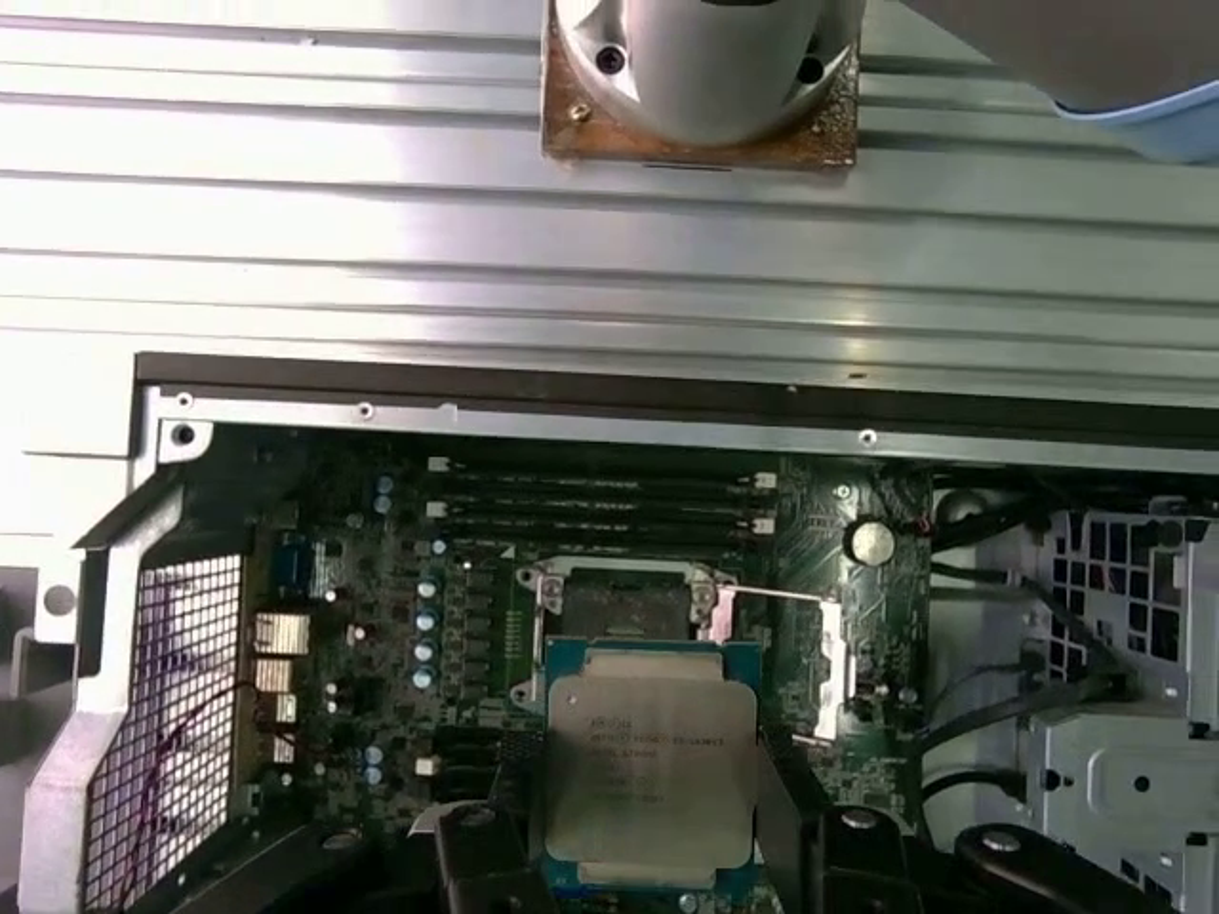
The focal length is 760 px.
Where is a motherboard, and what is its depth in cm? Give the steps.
Location: (433, 560)
Edges: (259, 628), (925, 653)
Span in pixels = sqrt((925 - 259)^2 + (653 - 628)^2) = 666 px
Real span ≈ 30.1 cm
Depth = focal length * real span / span in pixels = 760 * 30.1 / 666 = 34.3 cm
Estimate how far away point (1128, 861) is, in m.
0.301
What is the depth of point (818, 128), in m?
0.377
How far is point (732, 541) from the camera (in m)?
0.352
